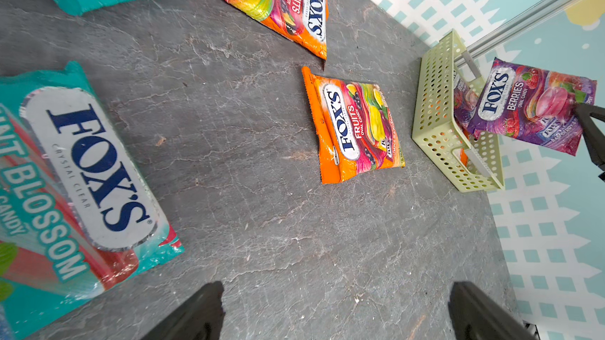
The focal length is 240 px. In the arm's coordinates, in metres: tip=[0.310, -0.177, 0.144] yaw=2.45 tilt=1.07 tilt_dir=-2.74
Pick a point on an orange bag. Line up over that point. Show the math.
Orange bag: pixel (360, 145)
Spot straight below the gripper: (227, 288)
Gap right in the picture ≈ 0.135 m
Gap up in the picture ≈ 0.156 m
Picture right, in the arm's axes = (cos(yaw), sin(yaw)) = (cos(2.45), sin(2.45)) = (-0.770, 0.638)
Picture up, in the arm's axes = (-sin(yaw), cos(yaw)) = (-0.638, -0.770)
Move = gap right · picture right + gap up · picture up = 0.135 · (-0.770, 0.638) + 0.156 · (-0.638, -0.770) = (-0.203, -0.034) m
Goal = tip + move = (0.310, -0.177) + (-0.203, -0.034) = (0.107, -0.211) m
Distance to move = √((-0.203)² + (-0.034)²) = 0.206 m
Lined up before the move (within 0.02 m)? 0.206 ≥ 0.02, so no
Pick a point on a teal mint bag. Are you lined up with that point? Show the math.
Teal mint bag: pixel (82, 231)
Spot straight below the gripper: (227, 288)
Gap right in the picture ≈ -0.091 m
Gap up in the picture ≈ 0.030 m
Picture right, in the arm's axes = (cos(yaw), sin(yaw)) = (cos(2.45), sin(2.45)) = (-0.770, 0.638)
Picture up, in the arm's axes = (-sin(yaw), cos(yaw)) = (-0.638, -0.770)
Move = gap right · picture right + gap up · picture up = -0.091 · (-0.770, 0.638) + 0.030 · (-0.638, -0.770) = (0.051, -0.081) m
Goal = tip + move = (0.310, -0.177) + (0.051, -0.081) = (0.361, -0.258) m
Distance to move = √(0.051² + (-0.081)²) = 0.096 m
Lined up (within 0.02 m)? 0.096 ≥ 0.02, so no
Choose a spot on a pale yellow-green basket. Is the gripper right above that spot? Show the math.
Pale yellow-green basket: pixel (437, 135)
Spot straight below the gripper: (227, 288)
Gap right in the picture ≈ 0.297 m
Gap up in the picture ≈ 0.216 m
Picture right, in the arm's axes = (cos(yaw), sin(yaw)) = (cos(2.45), sin(2.45)) = (-0.770, 0.638)
Picture up, in the arm's axes = (-sin(yaw), cos(yaw)) = (-0.638, -0.770)
Move = gap right · picture right + gap up · picture up = 0.297 · (-0.770, 0.638) + 0.216 · (-0.638, -0.770) = (-0.366, 0.023) m
Goal = tip + move = (0.310, -0.177) + (-0.366, 0.023) = (-0.056, -0.154) m
Distance to move = √((-0.366)² + 0.023²) = 0.367 m
Lined up (within 0.02 m)? 0.367 ≥ 0.02, so no
